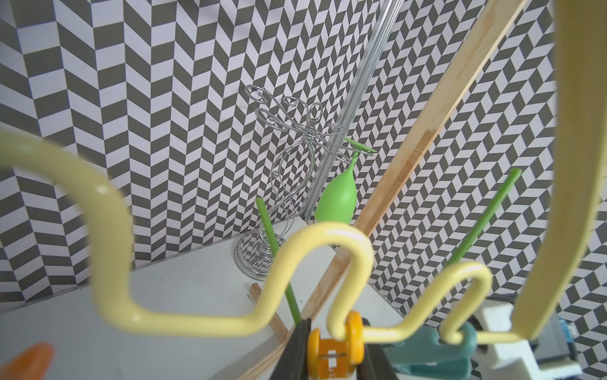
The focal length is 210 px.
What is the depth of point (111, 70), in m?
0.24
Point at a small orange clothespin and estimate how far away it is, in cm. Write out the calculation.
Location: (346, 351)
Edges: (307, 347), (364, 342)
Apparent size = √((364 − 307)² + (347 − 342)²) = 57 px
Actual size ≈ 2.1 cm
Depth = focal length × actual size / apparent size = 210 × 2.1 / 57 = 7.7 cm
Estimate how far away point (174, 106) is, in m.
0.30
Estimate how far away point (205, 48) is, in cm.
28.8
